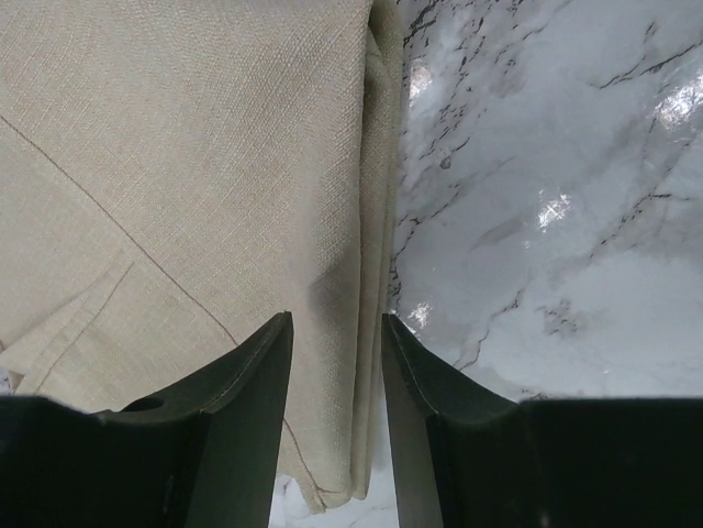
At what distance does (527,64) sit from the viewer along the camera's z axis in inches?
5.15

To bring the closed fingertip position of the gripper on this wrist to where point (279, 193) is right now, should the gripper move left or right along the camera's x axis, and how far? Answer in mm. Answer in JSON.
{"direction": "left", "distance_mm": 22}

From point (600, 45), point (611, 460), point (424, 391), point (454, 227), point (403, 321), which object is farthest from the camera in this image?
point (403, 321)

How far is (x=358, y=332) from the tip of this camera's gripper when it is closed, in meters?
0.03

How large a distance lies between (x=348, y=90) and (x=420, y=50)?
0.04m

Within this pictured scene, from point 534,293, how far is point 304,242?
0.289ft

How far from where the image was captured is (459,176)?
0.496 feet

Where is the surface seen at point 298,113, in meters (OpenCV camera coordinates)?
(-0.017, -0.048, 0.133)

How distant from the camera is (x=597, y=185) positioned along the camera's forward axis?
0.456 feet

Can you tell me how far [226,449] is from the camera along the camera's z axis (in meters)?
0.07

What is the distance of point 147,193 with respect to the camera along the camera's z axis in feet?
0.63

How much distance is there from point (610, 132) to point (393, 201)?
0.07 metres

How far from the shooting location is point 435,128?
0.15 meters

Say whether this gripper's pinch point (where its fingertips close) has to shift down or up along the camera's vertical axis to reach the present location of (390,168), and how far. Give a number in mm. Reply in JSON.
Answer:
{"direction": "up", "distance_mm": 55}

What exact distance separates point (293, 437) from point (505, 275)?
127 millimetres

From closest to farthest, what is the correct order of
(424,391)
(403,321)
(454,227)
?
1. (424,391)
2. (454,227)
3. (403,321)

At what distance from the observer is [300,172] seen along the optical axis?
149 millimetres

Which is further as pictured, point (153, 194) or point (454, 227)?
point (153, 194)

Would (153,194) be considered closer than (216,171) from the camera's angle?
No

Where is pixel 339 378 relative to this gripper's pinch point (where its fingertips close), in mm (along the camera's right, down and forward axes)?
(1, 25, 21)

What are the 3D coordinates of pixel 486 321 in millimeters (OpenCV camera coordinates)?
(53, 21, 172)

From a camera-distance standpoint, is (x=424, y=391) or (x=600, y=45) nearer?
(x=424, y=391)

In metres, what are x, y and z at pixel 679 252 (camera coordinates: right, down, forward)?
(0.107, -0.006, 0.140)

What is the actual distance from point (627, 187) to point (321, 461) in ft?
0.54

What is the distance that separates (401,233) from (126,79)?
0.12 m

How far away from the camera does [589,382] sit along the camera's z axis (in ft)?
0.56

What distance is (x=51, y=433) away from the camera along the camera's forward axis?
3.7 cm
